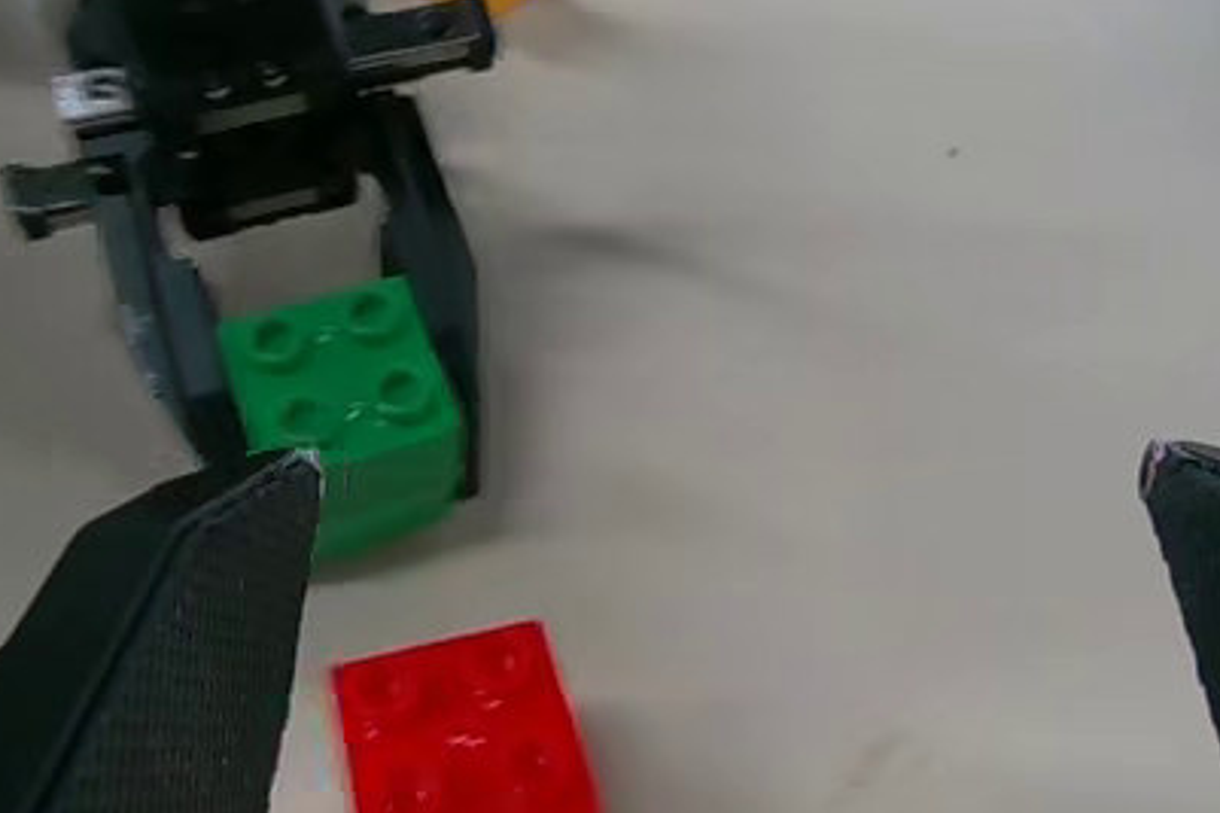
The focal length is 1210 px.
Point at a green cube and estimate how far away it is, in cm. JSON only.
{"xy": [342, 376], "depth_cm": 19.1}
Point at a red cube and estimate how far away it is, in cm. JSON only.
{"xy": [476, 808], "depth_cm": 14.0}
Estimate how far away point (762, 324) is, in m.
0.26
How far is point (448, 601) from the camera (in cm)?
20.1
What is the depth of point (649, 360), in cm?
24.5
